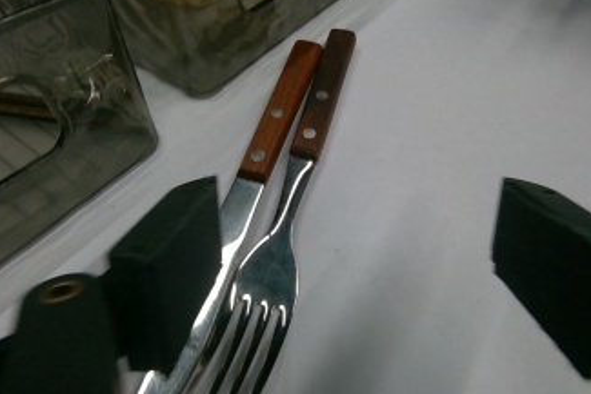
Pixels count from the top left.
Q1. Is the width of the wooden handle at (284, 104) above 3 cm? (Y/N)
A1. N

Q2. Identify the one closer to the camera: the fork at (266, 284) or the wooden handle at (284, 104).
A2. That would be the fork.

